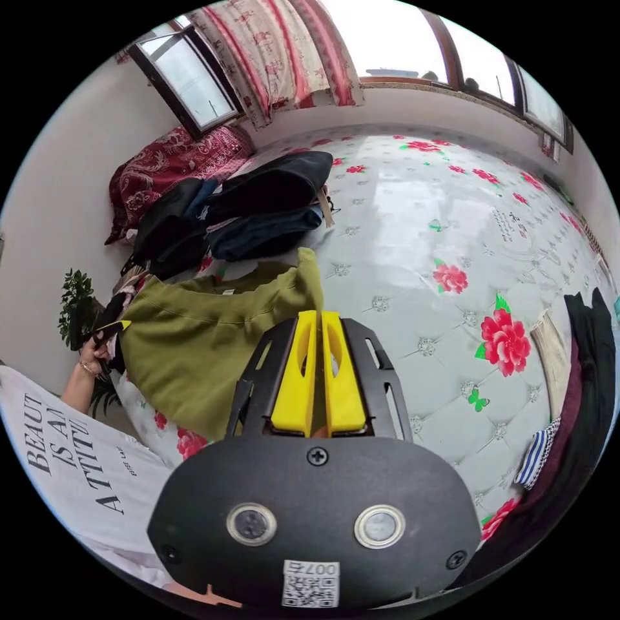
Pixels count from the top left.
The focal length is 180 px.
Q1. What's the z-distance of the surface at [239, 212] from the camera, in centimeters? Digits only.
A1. 41.2

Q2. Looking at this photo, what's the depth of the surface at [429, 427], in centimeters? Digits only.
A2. 24.0

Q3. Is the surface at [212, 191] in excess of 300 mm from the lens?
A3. yes

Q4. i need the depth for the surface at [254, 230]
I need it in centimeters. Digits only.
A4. 43.6

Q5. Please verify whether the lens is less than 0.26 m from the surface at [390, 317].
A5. no

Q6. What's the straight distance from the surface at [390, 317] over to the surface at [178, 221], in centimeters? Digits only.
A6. 68.8

